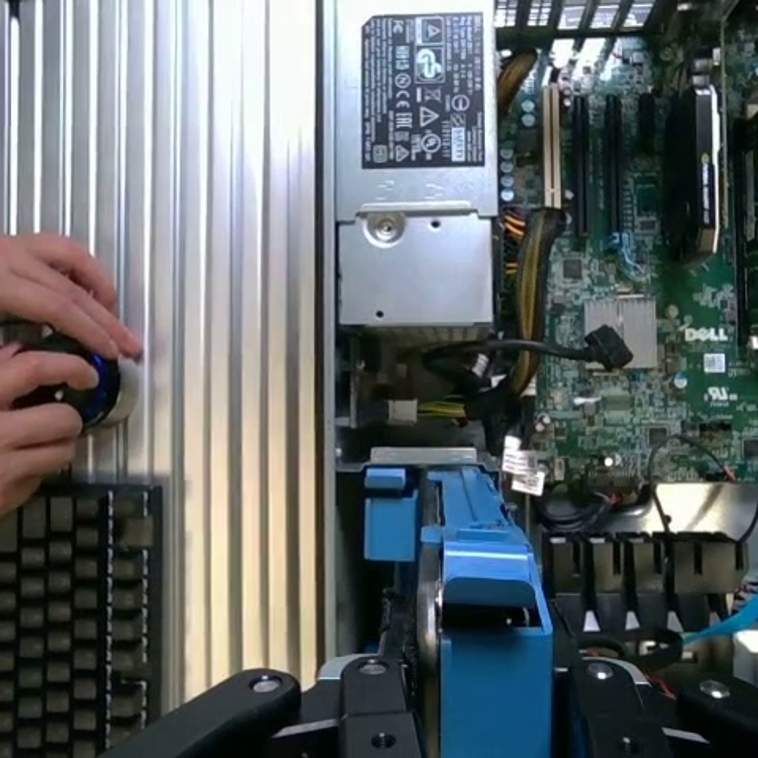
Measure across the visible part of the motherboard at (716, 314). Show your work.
True size ~ 23.7 cm
Opposite edges: (711, 47), (720, 459)
Apparent size = sqrt((720 - 711)**2 + (459 - 47)**2) = 412 px
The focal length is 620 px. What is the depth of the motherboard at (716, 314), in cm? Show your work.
Distance = focal length * true size / apparent size = 620 * 23.7 / 412 = 35.7 cm
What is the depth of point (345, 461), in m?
0.276
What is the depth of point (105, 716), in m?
0.394
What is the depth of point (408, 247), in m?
0.254
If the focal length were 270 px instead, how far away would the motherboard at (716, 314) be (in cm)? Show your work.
Distance = focal length * true size / apparent size = 270 * 23.7 / 412 = 15.5 cm
